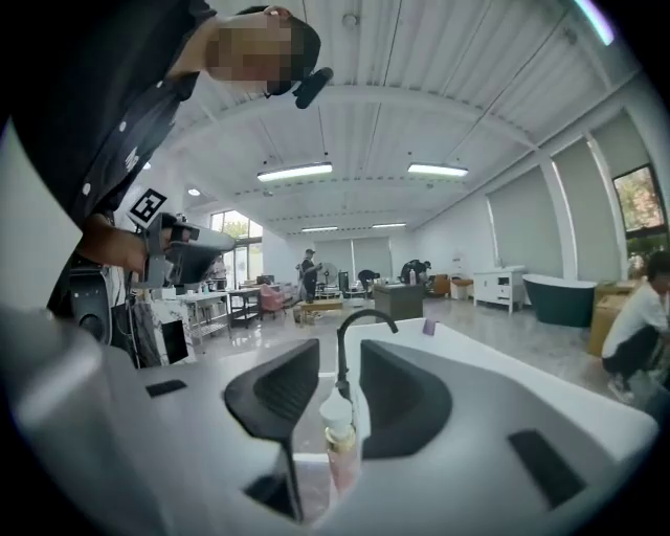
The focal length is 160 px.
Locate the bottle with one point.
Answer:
[337, 449]

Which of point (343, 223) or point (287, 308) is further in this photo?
point (343, 223)

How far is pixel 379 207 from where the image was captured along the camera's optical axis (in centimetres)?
457.6

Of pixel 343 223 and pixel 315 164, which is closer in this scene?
pixel 315 164

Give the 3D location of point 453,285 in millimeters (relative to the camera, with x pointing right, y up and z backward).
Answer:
(3220, -584, -3840)

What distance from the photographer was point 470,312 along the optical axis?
8.456 feet

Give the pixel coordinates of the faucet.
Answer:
(341, 350)

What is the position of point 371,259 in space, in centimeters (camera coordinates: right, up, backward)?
(136.2, 21.9, -648.5)

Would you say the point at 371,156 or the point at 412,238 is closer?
the point at 371,156

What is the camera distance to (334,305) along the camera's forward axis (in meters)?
2.887

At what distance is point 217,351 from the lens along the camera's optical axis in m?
1.751

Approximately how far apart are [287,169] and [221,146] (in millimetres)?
1065

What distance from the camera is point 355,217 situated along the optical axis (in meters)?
5.263

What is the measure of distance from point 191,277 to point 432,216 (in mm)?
5846

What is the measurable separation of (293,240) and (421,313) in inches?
222.33

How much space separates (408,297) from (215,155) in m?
3.542

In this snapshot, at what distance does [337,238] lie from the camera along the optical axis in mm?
6471

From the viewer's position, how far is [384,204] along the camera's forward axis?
4382mm

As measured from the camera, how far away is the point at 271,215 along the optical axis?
4477 mm
